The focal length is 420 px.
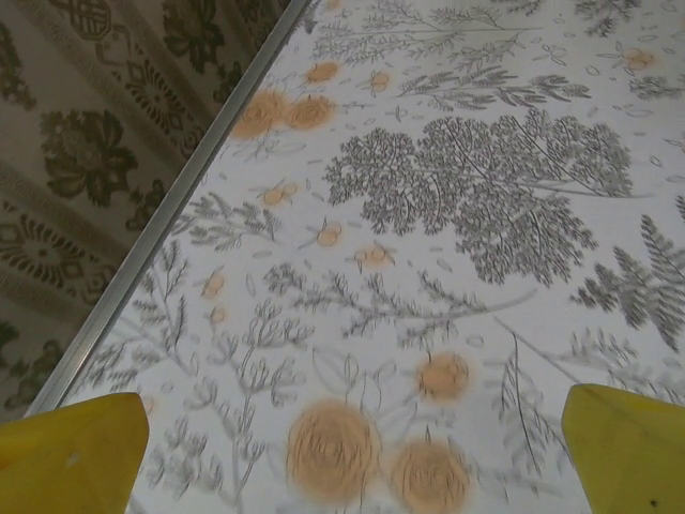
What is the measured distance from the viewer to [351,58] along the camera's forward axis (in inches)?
11.52

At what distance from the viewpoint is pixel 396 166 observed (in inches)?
9.28

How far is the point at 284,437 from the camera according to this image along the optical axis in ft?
0.591

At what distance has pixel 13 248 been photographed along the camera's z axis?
0.254 m

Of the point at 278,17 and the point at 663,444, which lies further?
the point at 278,17

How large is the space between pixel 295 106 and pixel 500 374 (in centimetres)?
21.2

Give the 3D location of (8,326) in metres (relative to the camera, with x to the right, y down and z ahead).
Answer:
(-0.213, 0.043, 0.260)

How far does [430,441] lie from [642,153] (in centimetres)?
17.0

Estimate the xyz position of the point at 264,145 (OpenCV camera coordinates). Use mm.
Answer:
(-53, -74, 272)

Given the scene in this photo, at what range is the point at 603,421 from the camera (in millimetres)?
80

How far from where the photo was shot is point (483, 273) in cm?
19.3

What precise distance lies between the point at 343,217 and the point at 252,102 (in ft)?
0.427

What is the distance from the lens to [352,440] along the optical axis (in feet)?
0.567

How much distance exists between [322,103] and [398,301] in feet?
0.500

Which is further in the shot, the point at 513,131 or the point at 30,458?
the point at 513,131

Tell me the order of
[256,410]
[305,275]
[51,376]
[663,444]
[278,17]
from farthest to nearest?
[278,17] → [51,376] → [305,275] → [256,410] → [663,444]

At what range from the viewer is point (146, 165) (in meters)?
0.327
